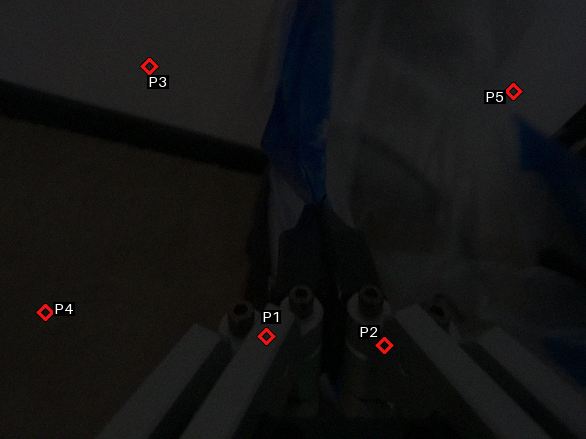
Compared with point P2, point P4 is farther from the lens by 11.2 in.
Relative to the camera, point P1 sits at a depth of 2.9 in.
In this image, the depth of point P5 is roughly 21.7 in.
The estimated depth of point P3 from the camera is 17.0 in.
